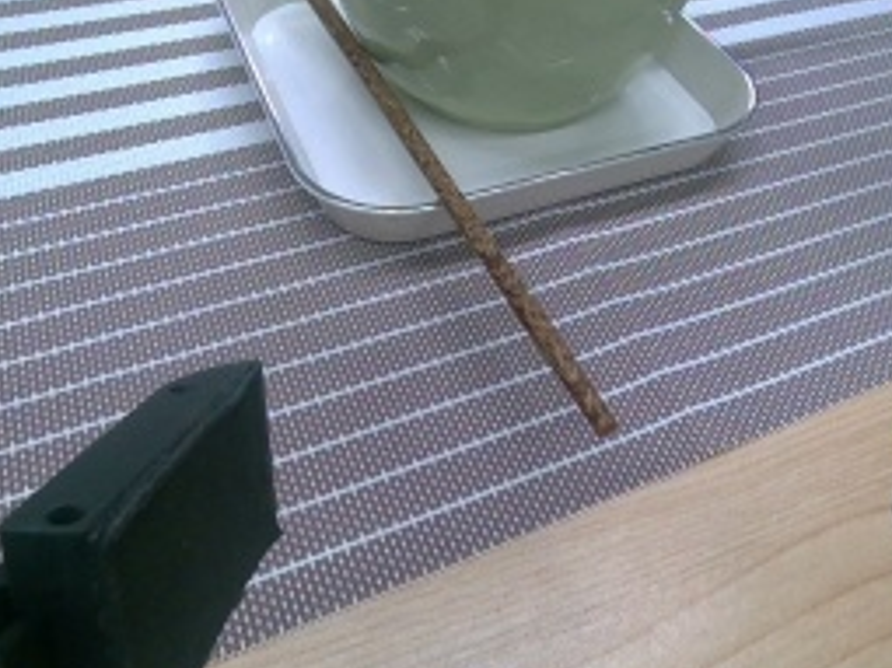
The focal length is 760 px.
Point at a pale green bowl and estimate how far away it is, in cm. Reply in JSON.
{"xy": [505, 36], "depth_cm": 19.8}
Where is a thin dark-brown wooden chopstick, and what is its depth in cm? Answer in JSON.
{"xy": [480, 239], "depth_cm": 18.6}
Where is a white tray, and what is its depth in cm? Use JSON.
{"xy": [383, 183], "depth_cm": 22.8}
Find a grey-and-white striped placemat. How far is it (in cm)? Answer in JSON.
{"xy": [47, 239], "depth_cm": 20.9}
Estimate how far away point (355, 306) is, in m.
0.202
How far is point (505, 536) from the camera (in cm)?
16.6
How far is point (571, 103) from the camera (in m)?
0.232
